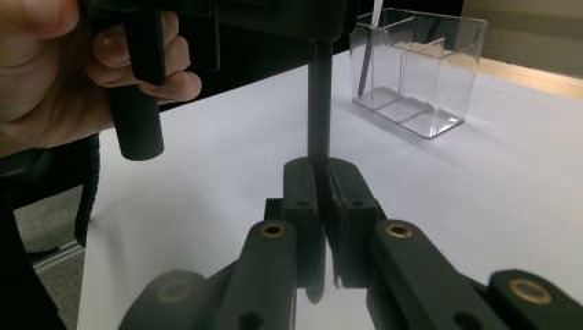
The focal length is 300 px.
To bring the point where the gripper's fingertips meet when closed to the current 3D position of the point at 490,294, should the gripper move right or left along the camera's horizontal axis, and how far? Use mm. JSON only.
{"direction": "right", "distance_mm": 29}

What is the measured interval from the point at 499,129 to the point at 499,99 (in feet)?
0.216

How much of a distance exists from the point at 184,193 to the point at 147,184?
0.174ft

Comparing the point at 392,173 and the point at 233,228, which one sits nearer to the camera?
the point at 233,228

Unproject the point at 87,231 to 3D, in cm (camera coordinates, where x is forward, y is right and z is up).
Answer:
(28.0, -19.2, -6.4)

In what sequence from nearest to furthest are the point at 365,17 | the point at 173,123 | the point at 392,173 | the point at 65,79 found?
the point at 65,79 < the point at 392,173 < the point at 365,17 < the point at 173,123

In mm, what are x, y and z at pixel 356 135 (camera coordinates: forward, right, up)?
(330, 73, 32)

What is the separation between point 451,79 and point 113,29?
26.9 cm

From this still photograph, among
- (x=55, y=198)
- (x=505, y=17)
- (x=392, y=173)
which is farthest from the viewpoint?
(x=55, y=198)

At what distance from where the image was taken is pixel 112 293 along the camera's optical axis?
0.716ft

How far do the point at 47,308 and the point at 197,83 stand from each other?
0.438 metres

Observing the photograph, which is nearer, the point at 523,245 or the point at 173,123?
the point at 523,245

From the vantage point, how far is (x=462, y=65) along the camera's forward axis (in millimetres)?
270

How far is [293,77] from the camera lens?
492mm

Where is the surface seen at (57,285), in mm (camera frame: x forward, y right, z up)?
(1072, -846, -438)

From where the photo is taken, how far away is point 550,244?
0.195 metres

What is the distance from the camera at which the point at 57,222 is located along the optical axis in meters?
1.345

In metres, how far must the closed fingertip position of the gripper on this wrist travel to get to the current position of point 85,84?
0.143

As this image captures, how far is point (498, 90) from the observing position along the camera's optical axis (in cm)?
35.7

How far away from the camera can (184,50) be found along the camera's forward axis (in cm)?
15.3

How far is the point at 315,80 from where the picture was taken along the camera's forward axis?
7.8 centimetres

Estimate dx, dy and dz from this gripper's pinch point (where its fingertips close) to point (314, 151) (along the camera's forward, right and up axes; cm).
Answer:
(-2.7, -0.2, 1.0)

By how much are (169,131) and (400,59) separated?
30.4 cm

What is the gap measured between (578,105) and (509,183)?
15.8cm

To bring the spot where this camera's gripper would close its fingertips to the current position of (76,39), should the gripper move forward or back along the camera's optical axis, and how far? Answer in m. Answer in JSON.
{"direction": "forward", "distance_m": 0.038}

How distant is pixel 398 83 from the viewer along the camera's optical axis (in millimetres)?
304

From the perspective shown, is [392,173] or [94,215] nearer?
[392,173]
